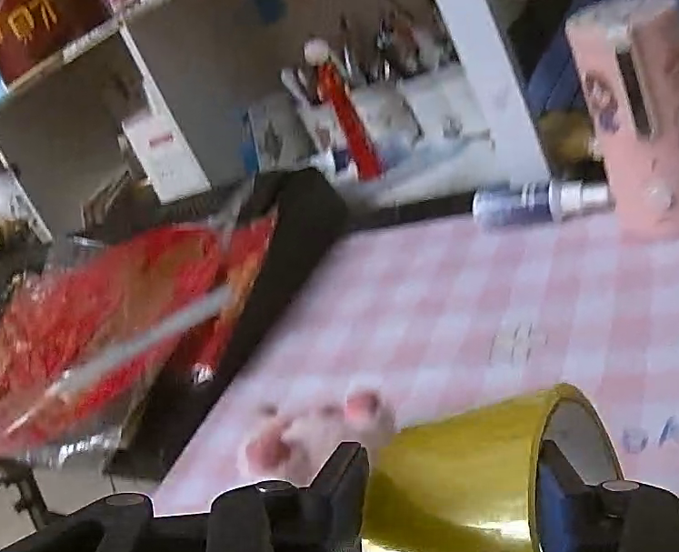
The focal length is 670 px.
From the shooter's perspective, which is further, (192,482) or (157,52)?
(157,52)

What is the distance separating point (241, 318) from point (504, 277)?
0.22 meters

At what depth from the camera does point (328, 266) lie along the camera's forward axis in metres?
0.67

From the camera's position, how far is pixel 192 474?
0.49 metres

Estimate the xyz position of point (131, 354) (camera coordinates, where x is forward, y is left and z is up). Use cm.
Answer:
(55.0, 17.6, -6.4)

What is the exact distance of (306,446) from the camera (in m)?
0.34

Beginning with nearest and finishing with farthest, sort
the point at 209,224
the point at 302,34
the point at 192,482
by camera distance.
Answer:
the point at 192,482 < the point at 209,224 < the point at 302,34

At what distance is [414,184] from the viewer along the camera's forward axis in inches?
29.11

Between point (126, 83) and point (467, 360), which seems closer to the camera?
point (467, 360)

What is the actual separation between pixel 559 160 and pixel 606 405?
27.7 cm

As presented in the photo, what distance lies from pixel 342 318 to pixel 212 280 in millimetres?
121

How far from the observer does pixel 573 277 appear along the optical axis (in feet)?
1.56

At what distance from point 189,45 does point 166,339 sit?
0.45m

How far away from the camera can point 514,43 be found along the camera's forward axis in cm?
55.8

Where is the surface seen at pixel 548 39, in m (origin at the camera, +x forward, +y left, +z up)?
(0.583, -0.188, 0.221)

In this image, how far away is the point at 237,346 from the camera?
57.5 cm

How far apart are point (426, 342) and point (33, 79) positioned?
2.272 ft

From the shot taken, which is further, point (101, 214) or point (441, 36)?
point (101, 214)

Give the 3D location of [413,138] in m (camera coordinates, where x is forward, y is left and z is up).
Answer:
(0.811, -0.087, 0.166)

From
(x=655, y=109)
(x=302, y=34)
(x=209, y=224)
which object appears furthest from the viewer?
(x=302, y=34)

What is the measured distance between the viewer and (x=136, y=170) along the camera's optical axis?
42.00 inches

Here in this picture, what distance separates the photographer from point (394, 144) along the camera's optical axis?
805 millimetres

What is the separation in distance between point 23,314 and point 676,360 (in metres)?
0.73
